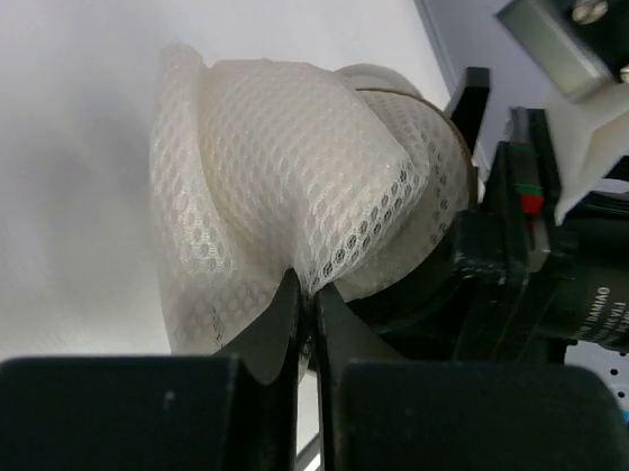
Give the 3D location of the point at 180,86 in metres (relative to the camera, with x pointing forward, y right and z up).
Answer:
(0.153, -0.047, 0.052)

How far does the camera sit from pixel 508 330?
14.3 cm

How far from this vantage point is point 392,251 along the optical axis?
155 mm

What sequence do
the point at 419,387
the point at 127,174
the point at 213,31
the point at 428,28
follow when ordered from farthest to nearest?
the point at 428,28 > the point at 213,31 > the point at 127,174 > the point at 419,387

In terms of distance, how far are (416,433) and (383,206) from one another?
11.0 centimetres

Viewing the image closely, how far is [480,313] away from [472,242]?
2.6 cm

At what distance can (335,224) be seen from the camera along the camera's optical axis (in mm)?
132

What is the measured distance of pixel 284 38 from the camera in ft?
1.425

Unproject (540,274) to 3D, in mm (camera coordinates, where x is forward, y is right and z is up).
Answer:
(129, 67, -11)

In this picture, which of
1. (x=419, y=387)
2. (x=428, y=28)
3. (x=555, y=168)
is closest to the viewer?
(x=419, y=387)

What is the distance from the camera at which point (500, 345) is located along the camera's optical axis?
14.9cm

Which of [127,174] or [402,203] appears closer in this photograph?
[402,203]

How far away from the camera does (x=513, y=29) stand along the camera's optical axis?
0.351ft

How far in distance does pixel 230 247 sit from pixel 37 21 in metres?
0.276

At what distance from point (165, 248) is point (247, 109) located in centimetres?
5.4

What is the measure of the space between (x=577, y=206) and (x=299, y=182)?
10.2 centimetres

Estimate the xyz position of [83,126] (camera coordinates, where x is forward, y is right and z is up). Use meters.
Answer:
(0.316, -0.167, 0.079)

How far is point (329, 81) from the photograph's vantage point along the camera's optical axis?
0.157 metres

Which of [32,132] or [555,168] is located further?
[32,132]

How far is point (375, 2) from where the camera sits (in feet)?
1.716

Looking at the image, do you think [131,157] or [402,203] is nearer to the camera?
[402,203]

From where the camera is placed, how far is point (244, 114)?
0.149 metres
